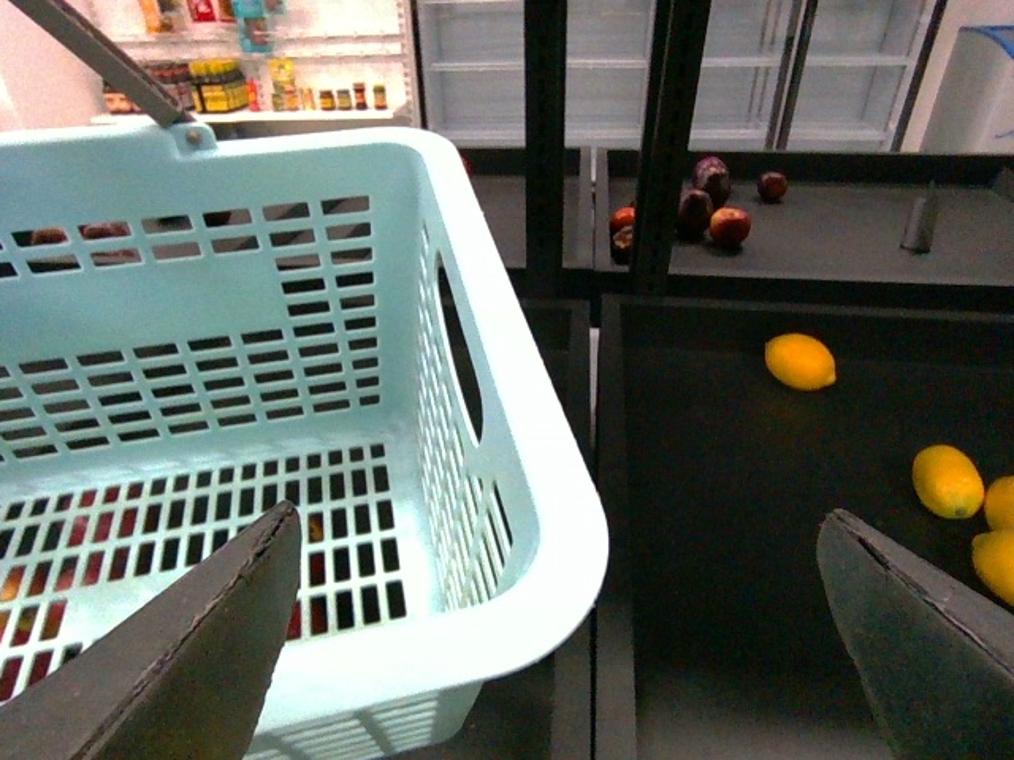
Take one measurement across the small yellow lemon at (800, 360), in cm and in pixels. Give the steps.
True span ≈ 7.6 cm
Opposite edges: (800, 333), (800, 390)
Span in the image = 390 - 333 = 57 px
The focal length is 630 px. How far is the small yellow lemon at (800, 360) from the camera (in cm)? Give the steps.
Distance from the camera = focal length * true span / span in the image = 630 * 7.6 / 57 = 84.0 cm
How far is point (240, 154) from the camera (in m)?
0.300
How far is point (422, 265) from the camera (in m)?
0.327
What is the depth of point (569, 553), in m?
0.160
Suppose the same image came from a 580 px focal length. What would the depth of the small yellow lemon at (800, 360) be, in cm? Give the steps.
Distance from the camera = focal length * true span / span in the image = 580 * 7.6 / 57 = 77.3 cm
